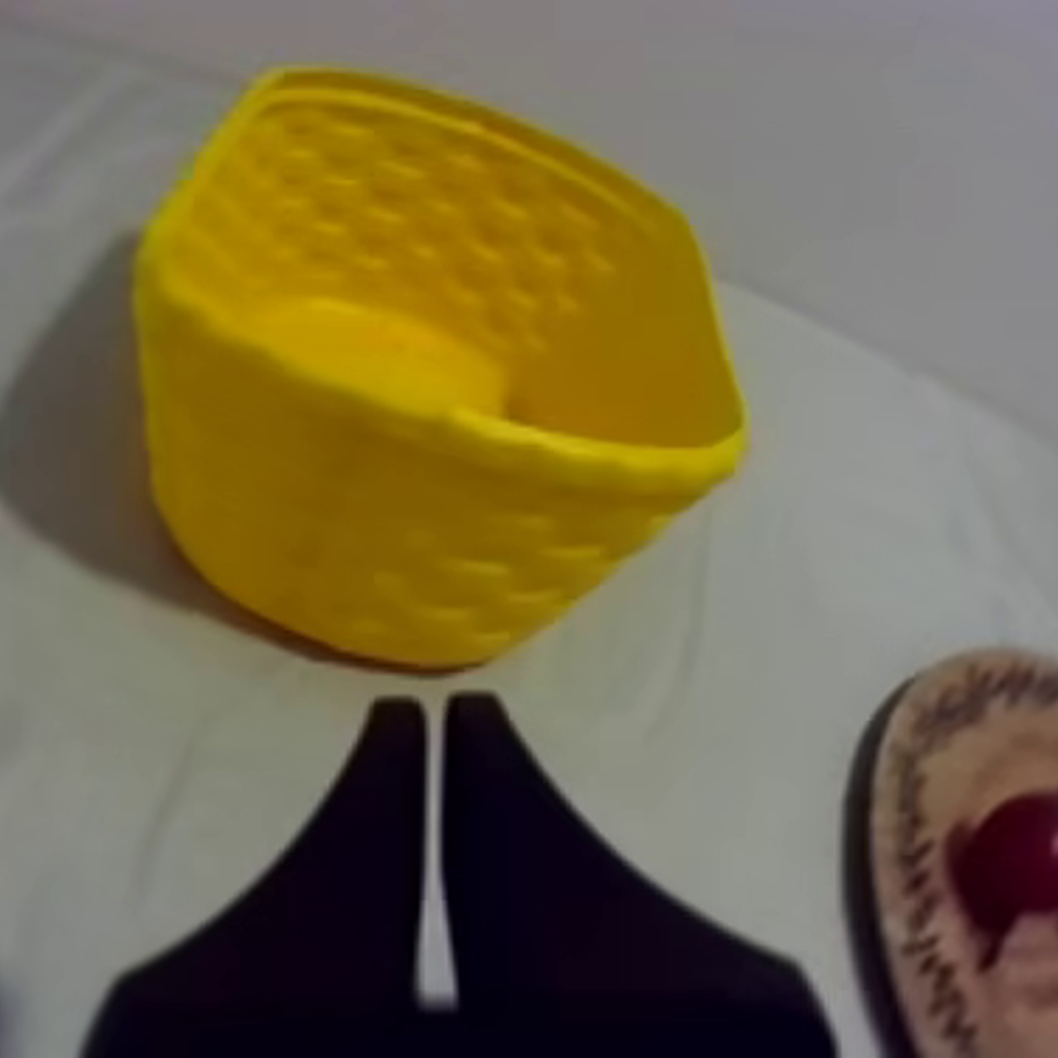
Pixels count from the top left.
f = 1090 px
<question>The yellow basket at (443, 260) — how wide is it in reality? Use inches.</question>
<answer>about 6.8 in</answer>
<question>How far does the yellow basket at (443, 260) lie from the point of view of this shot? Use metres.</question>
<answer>about 0.479 m</answer>
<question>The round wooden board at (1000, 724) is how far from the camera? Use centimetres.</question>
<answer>about 44.8 cm</answer>
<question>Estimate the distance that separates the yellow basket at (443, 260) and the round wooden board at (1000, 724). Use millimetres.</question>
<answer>about 336 mm</answer>
